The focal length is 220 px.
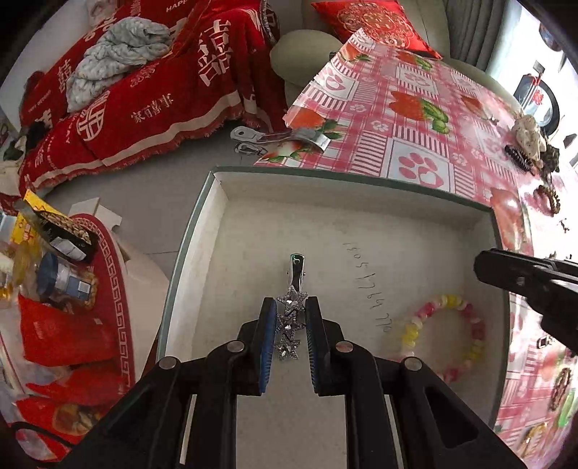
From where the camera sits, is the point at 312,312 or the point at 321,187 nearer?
the point at 312,312

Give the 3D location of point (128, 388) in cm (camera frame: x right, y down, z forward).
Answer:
(-31.5, 27.3, 27.7)

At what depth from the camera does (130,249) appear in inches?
20.04

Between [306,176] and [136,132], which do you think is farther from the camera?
[136,132]

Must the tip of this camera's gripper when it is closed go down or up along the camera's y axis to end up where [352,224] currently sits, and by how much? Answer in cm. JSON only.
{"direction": "up", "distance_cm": 4.9}

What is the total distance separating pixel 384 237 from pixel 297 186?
68 millimetres

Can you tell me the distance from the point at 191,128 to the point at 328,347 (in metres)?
0.98

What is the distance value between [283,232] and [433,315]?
11.7 cm

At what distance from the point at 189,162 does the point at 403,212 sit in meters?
1.00

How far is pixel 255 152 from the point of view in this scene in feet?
0.70

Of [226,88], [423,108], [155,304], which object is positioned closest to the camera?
[423,108]

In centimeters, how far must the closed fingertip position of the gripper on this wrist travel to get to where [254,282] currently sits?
2.7

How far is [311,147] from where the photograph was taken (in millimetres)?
190

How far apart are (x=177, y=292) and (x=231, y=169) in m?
0.08

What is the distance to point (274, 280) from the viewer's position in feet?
0.45

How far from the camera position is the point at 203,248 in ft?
0.44

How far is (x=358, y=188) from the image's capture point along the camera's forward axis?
0.13m

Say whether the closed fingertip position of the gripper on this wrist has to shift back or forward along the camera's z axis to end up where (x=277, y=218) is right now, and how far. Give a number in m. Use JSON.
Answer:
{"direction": "forward", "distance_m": 0.023}

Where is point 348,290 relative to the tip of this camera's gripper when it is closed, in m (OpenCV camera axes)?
(0.035, -0.008, 0.001)

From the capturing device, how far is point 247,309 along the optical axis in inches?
5.19

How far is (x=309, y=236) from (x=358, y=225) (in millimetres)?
34

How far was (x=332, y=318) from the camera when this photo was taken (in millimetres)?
126

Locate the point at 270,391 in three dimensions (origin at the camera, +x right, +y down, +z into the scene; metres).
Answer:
(-0.012, 0.086, 0.112)

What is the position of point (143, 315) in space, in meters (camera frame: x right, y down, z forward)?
(-0.315, 0.147, 0.384)

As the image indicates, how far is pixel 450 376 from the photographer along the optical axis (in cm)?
10.3

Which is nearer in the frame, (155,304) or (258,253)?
(258,253)

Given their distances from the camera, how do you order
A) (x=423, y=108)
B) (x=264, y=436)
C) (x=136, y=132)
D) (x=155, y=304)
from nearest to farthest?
(x=264, y=436), (x=423, y=108), (x=155, y=304), (x=136, y=132)
